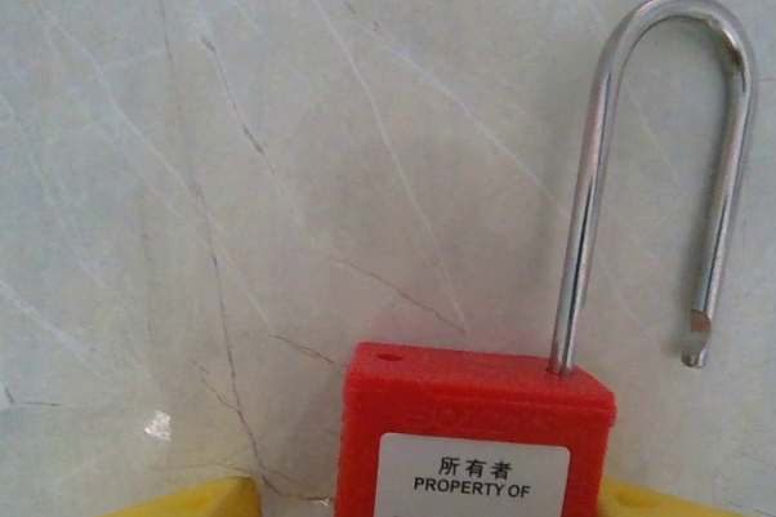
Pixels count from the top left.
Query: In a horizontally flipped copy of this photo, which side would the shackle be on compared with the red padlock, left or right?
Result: Left
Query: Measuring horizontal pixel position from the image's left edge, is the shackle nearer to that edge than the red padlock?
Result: No
